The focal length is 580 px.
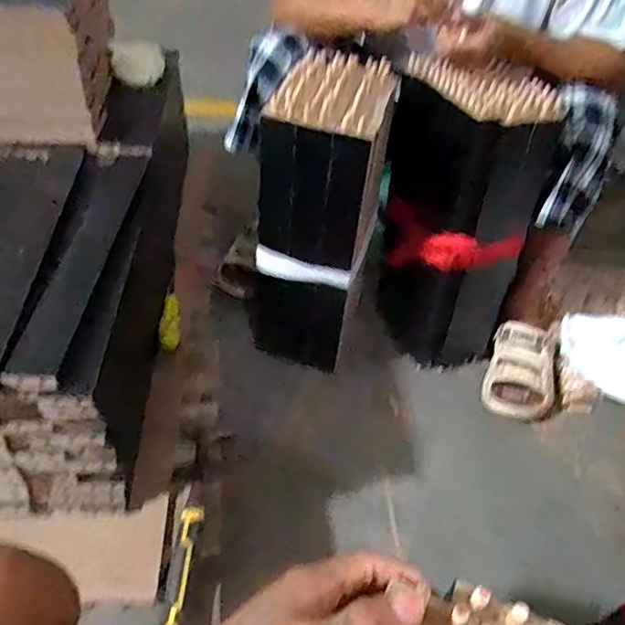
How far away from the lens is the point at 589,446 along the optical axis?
0.99 meters

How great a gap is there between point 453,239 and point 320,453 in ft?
1.42

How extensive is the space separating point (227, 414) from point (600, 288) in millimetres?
790

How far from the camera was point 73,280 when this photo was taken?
2.134ft

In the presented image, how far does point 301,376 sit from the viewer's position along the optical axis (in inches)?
41.24

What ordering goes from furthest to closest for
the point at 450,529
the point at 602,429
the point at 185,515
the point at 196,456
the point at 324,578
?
the point at 602,429 > the point at 450,529 > the point at 196,456 > the point at 185,515 > the point at 324,578

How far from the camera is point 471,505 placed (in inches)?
34.31

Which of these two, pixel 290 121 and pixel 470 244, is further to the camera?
pixel 470 244

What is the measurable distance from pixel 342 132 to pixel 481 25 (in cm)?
25.8

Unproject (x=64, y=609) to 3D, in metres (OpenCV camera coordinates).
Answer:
(-0.149, 0.178, 0.346)

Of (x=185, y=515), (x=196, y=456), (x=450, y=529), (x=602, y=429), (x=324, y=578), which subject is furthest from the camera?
(x=602, y=429)

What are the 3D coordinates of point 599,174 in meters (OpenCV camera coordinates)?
(0.444, -0.214, 0.890)

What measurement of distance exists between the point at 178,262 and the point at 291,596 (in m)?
0.83

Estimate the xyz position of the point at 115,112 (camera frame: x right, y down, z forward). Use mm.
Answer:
(-373, -379, 1094)

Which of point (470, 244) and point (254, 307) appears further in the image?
point (254, 307)

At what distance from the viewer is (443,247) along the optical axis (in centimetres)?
86.4

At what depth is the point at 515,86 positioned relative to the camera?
0.83 metres

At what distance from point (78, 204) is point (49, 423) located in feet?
1.08

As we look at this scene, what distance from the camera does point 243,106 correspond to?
0.99 meters

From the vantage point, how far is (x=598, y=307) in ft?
3.85

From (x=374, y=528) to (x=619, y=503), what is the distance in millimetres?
407

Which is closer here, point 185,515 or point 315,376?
point 185,515

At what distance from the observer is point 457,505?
0.87 m
